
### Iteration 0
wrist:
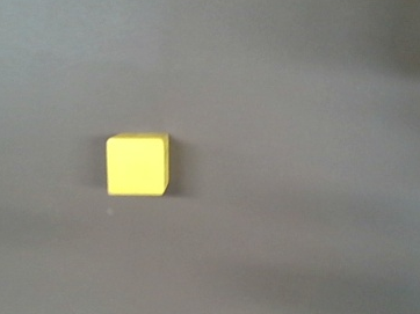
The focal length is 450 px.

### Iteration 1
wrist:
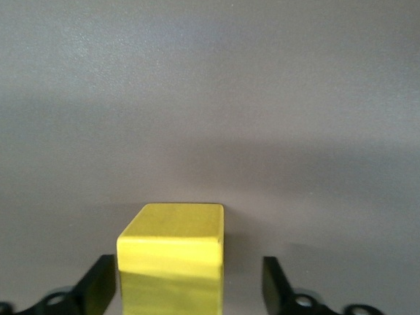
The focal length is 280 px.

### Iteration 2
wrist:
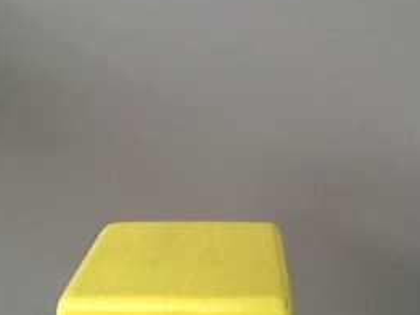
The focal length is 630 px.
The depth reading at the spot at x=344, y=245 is 424 millimetres.
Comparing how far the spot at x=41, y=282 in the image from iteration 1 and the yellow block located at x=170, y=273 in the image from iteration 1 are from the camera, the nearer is the yellow block located at x=170, y=273 in the image from iteration 1.
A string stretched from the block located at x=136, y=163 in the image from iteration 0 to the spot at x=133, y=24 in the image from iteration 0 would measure 132 millimetres.
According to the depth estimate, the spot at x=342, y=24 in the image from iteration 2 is 395 millimetres from the camera.
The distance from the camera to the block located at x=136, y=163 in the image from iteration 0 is 385 millimetres.
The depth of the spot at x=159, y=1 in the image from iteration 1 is 156 millimetres.
